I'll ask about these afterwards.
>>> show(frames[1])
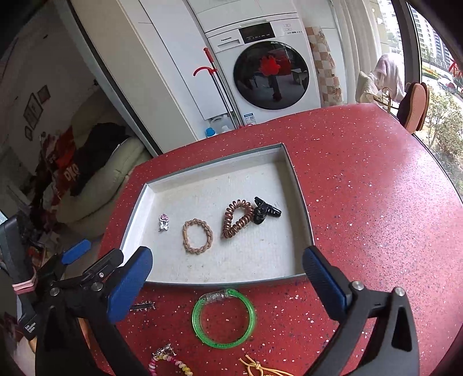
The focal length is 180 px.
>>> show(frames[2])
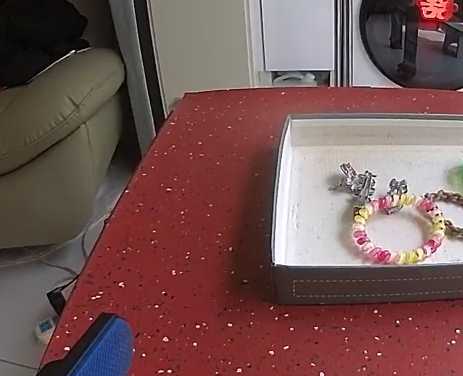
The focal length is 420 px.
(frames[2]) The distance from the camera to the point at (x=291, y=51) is 1337 millimetres.
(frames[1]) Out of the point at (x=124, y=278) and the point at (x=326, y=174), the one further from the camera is the point at (x=326, y=174).
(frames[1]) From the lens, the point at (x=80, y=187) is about 951 millimetres away.
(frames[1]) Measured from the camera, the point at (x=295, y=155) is 296 millimetres away.
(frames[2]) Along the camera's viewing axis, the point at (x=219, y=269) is 305 millimetres out.
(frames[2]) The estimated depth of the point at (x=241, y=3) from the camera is 977 millimetres.
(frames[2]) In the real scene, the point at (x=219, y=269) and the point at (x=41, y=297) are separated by 951 millimetres, point to point.
